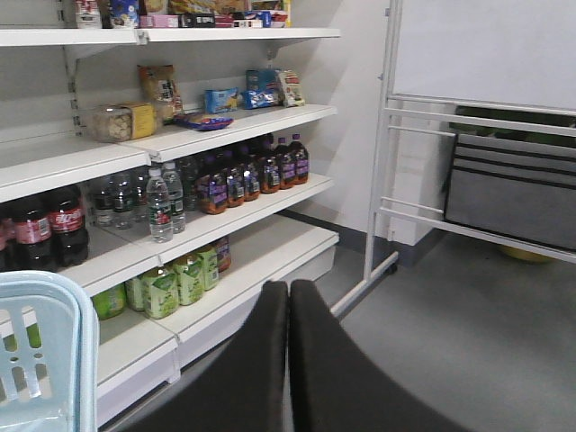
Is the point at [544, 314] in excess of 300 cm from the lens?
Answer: no
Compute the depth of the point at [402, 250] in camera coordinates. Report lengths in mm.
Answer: about 1984 mm
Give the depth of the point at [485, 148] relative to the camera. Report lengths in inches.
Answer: about 51.6 in
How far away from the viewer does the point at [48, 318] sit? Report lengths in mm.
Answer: about 328 mm
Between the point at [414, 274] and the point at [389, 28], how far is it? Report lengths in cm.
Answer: about 104.6 cm
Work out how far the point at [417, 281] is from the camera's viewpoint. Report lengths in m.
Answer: about 1.882 m
